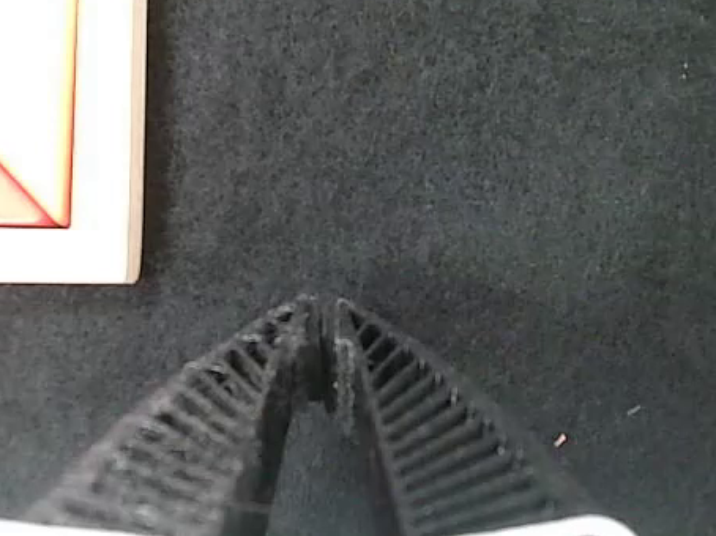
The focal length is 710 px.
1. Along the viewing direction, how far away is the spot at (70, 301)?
around 133 millimetres
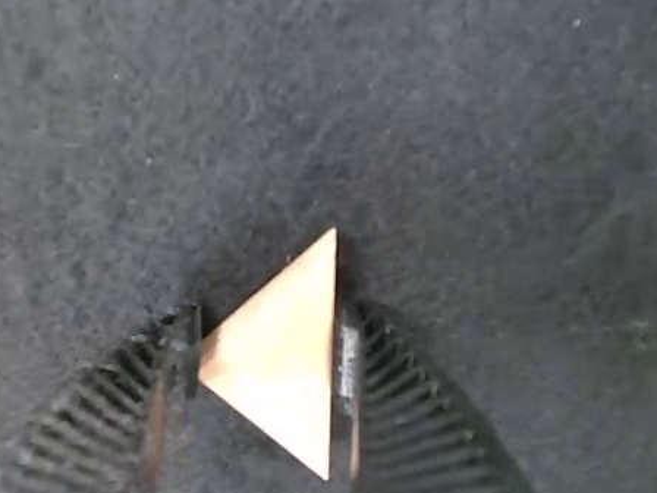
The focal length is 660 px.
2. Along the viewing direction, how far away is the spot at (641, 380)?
around 127 millimetres
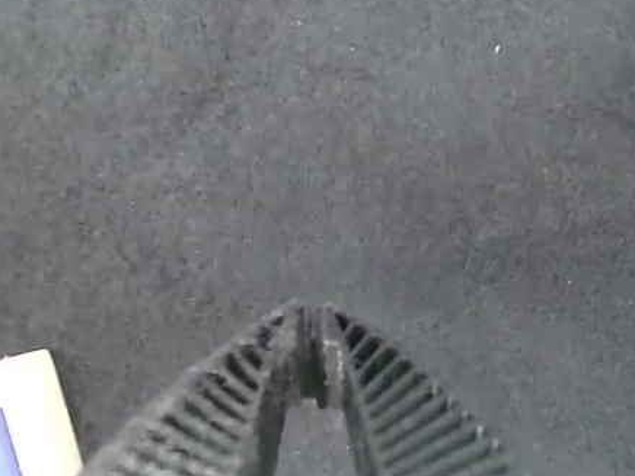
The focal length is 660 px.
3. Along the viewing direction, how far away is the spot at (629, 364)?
around 151 millimetres
